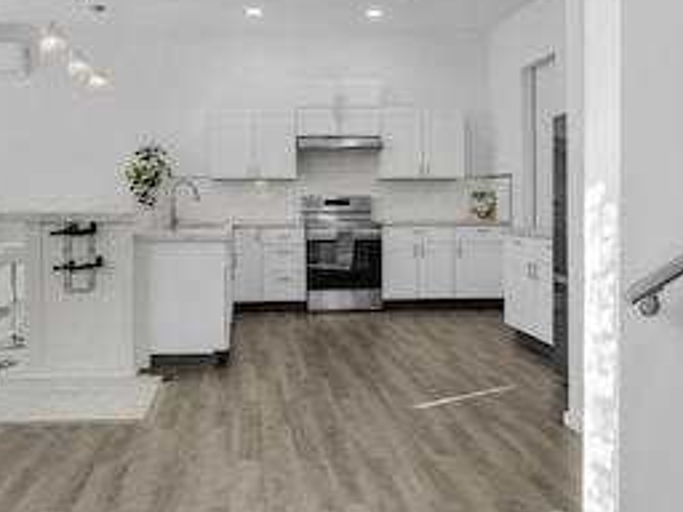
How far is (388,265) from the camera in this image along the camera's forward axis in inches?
288

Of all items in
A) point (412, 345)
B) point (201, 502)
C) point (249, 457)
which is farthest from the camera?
point (412, 345)

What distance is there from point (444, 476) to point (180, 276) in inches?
93.0

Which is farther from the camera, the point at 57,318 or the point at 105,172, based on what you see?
the point at 105,172

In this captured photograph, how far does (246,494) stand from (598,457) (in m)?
1.32

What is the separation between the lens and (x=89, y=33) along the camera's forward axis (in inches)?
282

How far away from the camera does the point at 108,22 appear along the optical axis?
6.87 metres

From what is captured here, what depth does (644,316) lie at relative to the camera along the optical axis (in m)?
1.91

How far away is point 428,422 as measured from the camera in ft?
12.3

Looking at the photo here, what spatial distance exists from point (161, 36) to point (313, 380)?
14.3 feet

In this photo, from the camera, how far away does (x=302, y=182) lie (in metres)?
7.65

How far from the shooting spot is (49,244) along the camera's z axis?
4469mm

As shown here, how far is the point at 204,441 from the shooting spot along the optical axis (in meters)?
3.38

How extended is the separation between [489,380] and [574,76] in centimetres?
191

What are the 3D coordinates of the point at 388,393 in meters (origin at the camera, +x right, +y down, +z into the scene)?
(0.25, 0.77, 4.31)

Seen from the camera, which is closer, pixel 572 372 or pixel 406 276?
pixel 572 372

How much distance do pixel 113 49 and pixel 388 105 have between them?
113 inches

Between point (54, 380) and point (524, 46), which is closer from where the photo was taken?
point (54, 380)

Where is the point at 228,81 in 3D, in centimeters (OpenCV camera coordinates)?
(-118, -181, 745)

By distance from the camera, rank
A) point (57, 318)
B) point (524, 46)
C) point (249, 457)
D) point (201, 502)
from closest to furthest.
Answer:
point (201, 502)
point (249, 457)
point (57, 318)
point (524, 46)

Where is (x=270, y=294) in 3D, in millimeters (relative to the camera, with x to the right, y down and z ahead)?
(-708, 356, 7189)

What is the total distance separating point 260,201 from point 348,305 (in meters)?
1.43

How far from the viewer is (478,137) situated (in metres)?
7.79
